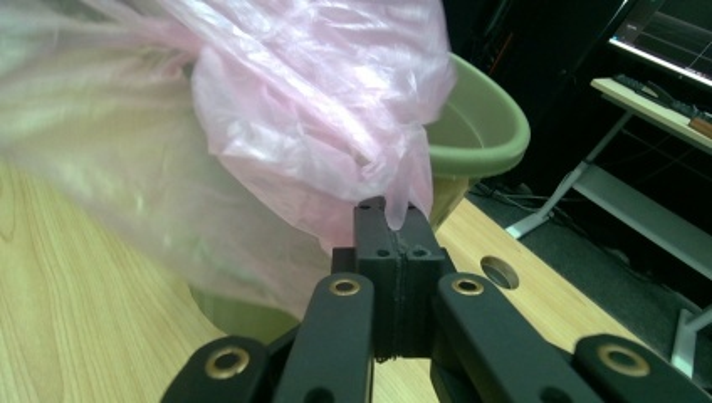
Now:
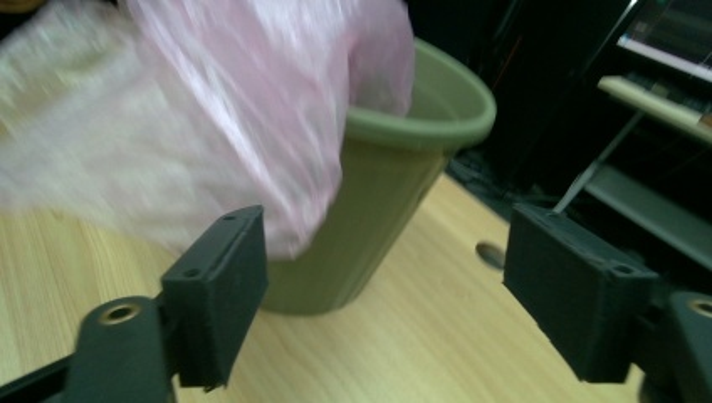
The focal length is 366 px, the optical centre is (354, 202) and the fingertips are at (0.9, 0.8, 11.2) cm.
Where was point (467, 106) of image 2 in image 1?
[498, 128]
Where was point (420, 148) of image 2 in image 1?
[452, 182]
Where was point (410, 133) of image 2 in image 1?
[444, 166]
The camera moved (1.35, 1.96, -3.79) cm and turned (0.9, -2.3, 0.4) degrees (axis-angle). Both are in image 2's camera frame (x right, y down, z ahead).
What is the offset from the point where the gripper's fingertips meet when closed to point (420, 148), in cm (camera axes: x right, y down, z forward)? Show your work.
Same point in image 1: (452, 182)
Lens distortion: small
With the camera's turn undone = (452, 182) rotated by (-0.9, 2.3, -0.4) degrees = (468, 187)
Disparity in x = 468 - 420 = 48 px
Pixels from centre = 468 - 354 = 114 px
Depth = (focal length · move right - pixels from centre · move ahead) / disparity = (366 · 1.35 - 114 · (-3.79)) / 48 = (494.1 - (-432.06)) / 48 = 926.16 / 48 = 19.3 cm
Right of the camera = (x - centre x) · depth / focal length = (420 - 354) · 19.3 / 366 = 3.5 cm
Down from the camera = (y - centre y) · depth / focal length = (148 - 202) · 19.3 / 366 = -2.8 cm
From the fingertips = (right, down, depth) - fingertips = (3.5, -2.8, 19.3) - (0.9, 0.8, 11.2) = (2.6, -3.6, 8.1) cm
If I closed now, would that point be between the fingertips? no
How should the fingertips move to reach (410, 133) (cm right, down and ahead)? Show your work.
Same point in image 1: (444, 166)
Lens distortion: small
With the camera's turn undone = (444, 166) rotated by (-0.9, 2.3, -0.4) degrees = (459, 171)
Disparity in x = 459 - 410 = 49 px
Pixels from centre = 459 - 354 = 105 px
Depth = (focal length · move right - pixels from centre · move ahead) / disparity = (366 · 1.35 - 105 · (-3.79)) / 49 = (494.1 - (-397.95)) / 49 = 892.05 / 49 = 18.2 cm
Right of the camera = (x - centre x) · depth / focal length = (410 - 354) · 18.2 / 366 = 2.8 cm
Down from the camera = (y - centre y) · depth / focal length = (133 - 202) · 18.2 / 366 = -3.4 cm
From the fingertips = (right, down, depth) - fingertips = (2.8, -3.4, 18.2) - (0.9, 0.8, 11.2) = (1.9, -4.2, 7.0) cm
If I closed now, would that point be between the fingertips? no
